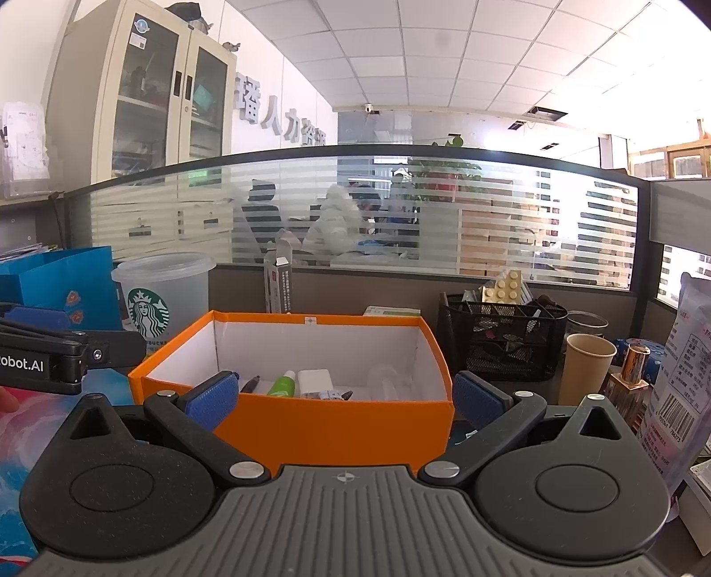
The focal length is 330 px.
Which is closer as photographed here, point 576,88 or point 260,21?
point 260,21

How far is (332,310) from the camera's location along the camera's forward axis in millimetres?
604

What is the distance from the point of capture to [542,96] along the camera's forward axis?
3095 mm

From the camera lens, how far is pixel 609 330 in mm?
479

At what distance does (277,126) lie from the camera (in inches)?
111.16

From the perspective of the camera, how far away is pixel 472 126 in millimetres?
4475

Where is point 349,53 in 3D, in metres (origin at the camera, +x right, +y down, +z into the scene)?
(0.076, -2.466, 2.735)

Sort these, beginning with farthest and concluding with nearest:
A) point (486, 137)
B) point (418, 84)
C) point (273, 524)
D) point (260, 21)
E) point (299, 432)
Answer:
point (486, 137)
point (418, 84)
point (260, 21)
point (299, 432)
point (273, 524)

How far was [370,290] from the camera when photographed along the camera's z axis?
57.8 centimetres

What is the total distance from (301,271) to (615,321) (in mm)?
615

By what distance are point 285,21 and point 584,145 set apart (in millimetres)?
4871

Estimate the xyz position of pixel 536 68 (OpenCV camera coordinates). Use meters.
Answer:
(2.024, -2.373, 2.415)

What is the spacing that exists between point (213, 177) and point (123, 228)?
0.32 metres

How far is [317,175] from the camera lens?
0.56 meters

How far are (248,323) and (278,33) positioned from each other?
3036 mm

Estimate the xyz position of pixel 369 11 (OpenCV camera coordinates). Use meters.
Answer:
(0.215, -2.256, 1.917)

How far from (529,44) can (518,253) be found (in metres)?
2.99

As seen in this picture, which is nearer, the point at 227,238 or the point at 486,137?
the point at 227,238

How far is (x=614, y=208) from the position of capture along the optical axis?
43.7cm

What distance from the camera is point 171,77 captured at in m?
0.95

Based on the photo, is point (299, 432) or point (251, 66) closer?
point (299, 432)

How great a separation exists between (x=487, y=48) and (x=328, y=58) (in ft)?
5.41

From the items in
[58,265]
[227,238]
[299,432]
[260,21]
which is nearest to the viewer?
[299,432]
